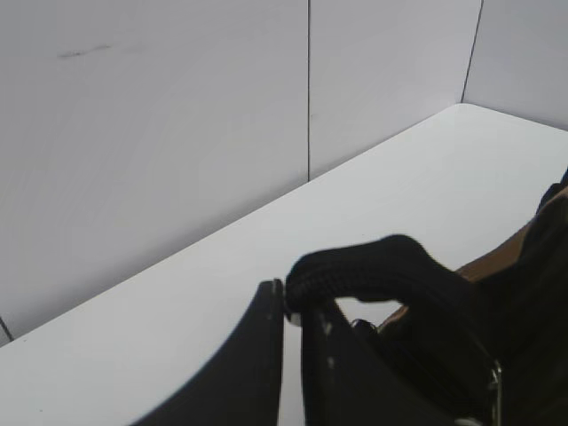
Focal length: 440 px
Given 180 cm, is the point at x=489, y=137 nearer the camera than that? Answer yes or no. yes
Between the point at x=252, y=284 and the point at x=309, y=63, which is further from where the shot was taken? the point at x=309, y=63
Length of the straight line joining the point at x=264, y=59 and the point at x=50, y=72? In cm, please. approx. 22.4 cm
I need to know if the point at x=288, y=55 is closer than 74 cm to the camera. Answer yes or no. yes
which is deeper the point at x=217, y=161 or the point at x=50, y=72 the point at x=217, y=161
I'd like to know the distance between the point at x=252, y=284 and the point at x=217, y=161. In cm, please. approx. 14.7 cm
Please compute the straight-line distance between the point at x=309, y=63 and the point at x=489, y=137. In cm, please. approx. 38.8 cm
Looking at this photo, what's the depth of the point at x=264, y=59? In cm, please. approx. 49.0 cm
